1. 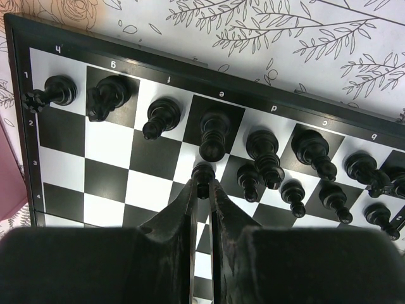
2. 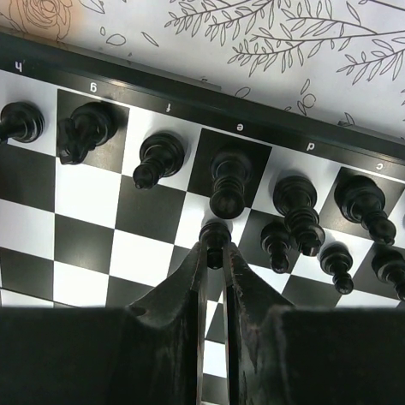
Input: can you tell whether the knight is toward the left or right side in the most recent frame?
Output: left
